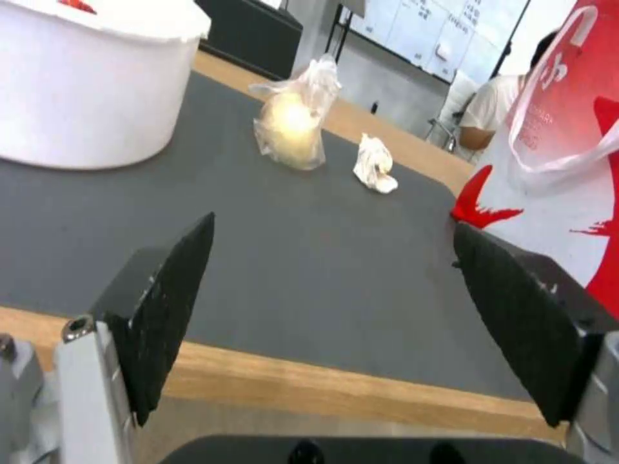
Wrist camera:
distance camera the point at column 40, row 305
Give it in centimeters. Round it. 16 centimeters
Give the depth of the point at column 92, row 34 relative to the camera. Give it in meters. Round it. 0.18 meters
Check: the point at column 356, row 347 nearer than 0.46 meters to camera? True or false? True
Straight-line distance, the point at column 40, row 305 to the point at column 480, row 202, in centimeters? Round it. 50 centimeters
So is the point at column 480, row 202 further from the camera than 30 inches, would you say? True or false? False
